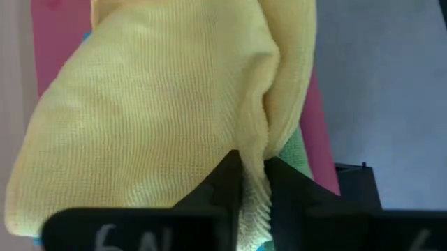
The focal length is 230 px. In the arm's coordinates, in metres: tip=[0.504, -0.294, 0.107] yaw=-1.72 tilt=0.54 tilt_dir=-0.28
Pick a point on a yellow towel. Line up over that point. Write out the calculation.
Yellow towel: at (154, 119)
Spot straight below the gripper: (243, 164)
Error right in the picture ~ -0.046 m
Error up in the picture ~ 0.024 m
Picture right, in the arm's axes = (cos(yaw), sin(yaw)) = (cos(-1.72), sin(-1.72)) = (-0.149, -0.989)
Picture up, in the arm's axes = (-sin(yaw), cos(yaw)) = (0.989, -0.149)
Move = error right * picture right + error up * picture up = -0.046 * (-0.149, -0.989) + 0.024 * (0.989, -0.149) = (0.031, 0.042) m
New position = tip + move = (0.504, -0.294) + (0.031, 0.042) = (0.535, -0.252) m
Distance to move = sqrt(0.031**2 + 0.042**2) = 0.052 m
Lined up before the move (within 0.02 m)? 0.052 >= 0.02, so no
